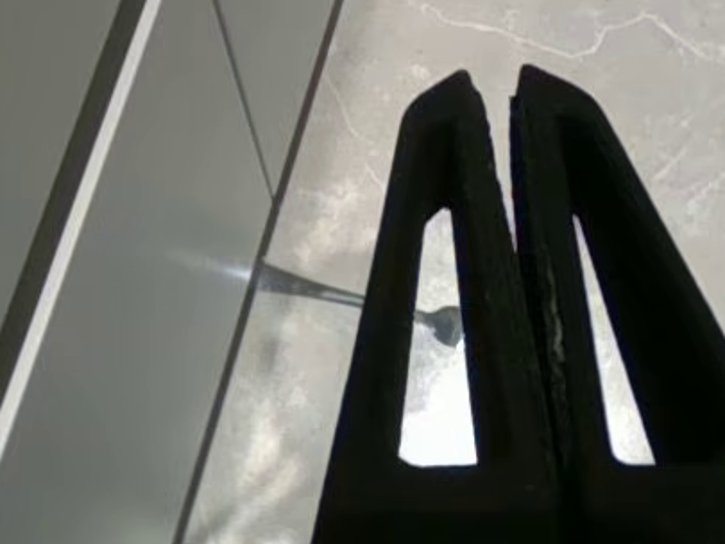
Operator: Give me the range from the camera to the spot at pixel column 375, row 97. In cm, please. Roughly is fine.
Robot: 81
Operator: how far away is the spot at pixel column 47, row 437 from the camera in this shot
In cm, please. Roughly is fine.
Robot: 35
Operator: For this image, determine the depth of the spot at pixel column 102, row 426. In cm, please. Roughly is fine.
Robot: 41
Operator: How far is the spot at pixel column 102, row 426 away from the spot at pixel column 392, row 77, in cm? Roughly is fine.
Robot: 46
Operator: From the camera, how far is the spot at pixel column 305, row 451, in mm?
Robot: 754
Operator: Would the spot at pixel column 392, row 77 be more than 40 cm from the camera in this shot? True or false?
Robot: true
